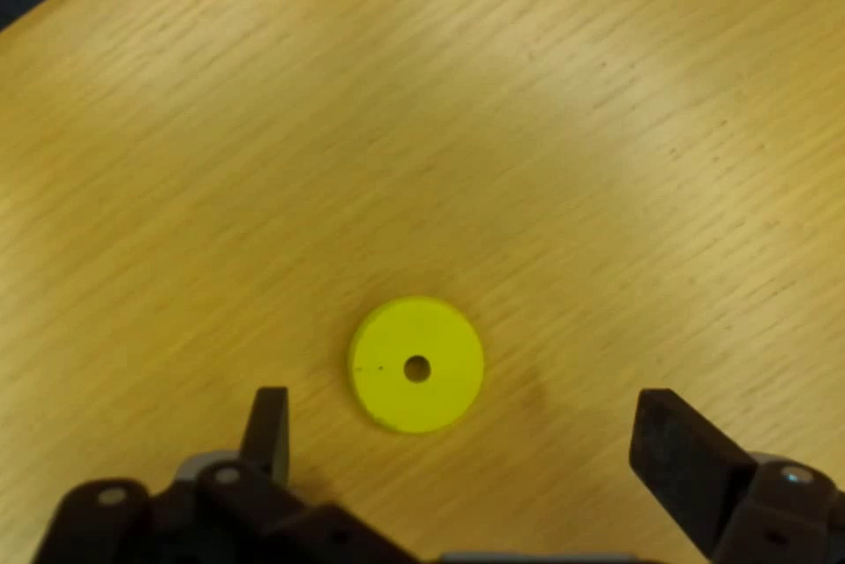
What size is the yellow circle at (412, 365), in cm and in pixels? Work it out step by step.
True span: about 3.7 cm
Endpoints: (349, 376), (484, 353)
Apparent span = sqrt((484 - 349)^2 + (376 - 353)^2) = 137 px
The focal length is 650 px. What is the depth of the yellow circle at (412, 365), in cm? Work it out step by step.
Depth = focal length * true span / apparent span = 650 * 3.7 / 137 = 17.6 cm
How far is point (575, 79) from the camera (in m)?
0.18
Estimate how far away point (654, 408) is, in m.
0.15
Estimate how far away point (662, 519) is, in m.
0.19
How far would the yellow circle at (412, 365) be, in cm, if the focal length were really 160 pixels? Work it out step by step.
Depth = focal length * true span / apparent span = 160 * 3.7 / 137 = 4.3 cm
